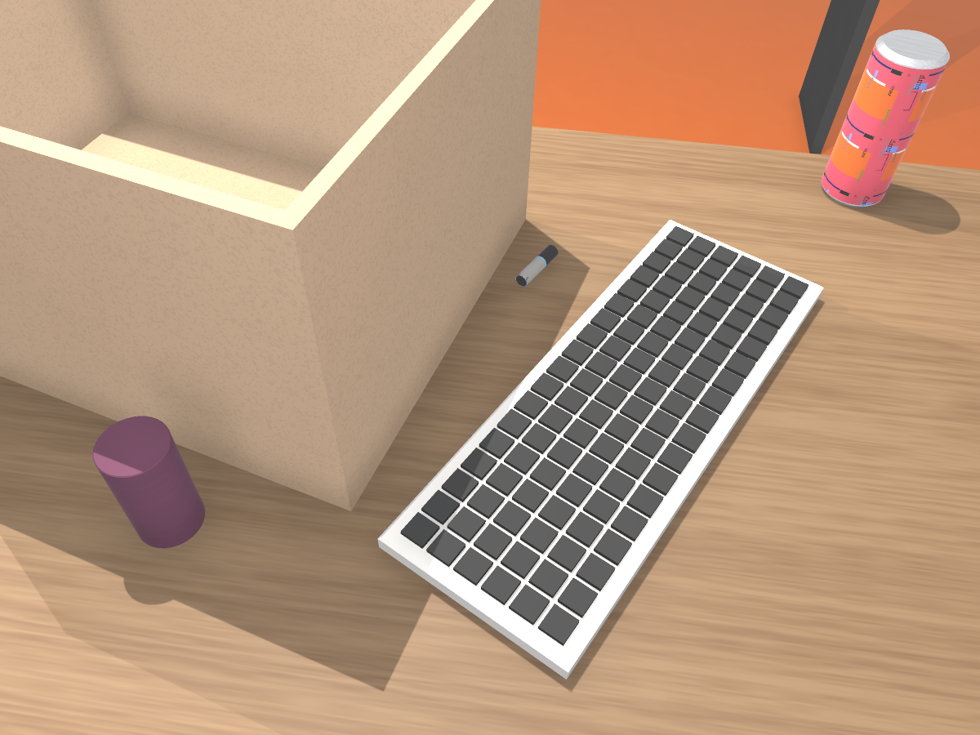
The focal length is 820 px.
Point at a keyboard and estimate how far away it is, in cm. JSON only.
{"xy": [602, 443], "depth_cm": 51.5}
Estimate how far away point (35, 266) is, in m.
0.435
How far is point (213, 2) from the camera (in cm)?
63.5
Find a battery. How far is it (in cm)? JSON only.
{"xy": [536, 265], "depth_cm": 63.1}
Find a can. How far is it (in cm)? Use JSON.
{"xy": [884, 116], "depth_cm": 63.3}
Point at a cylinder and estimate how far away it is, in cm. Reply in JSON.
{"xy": [149, 480], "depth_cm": 43.2}
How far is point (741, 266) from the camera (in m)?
0.624
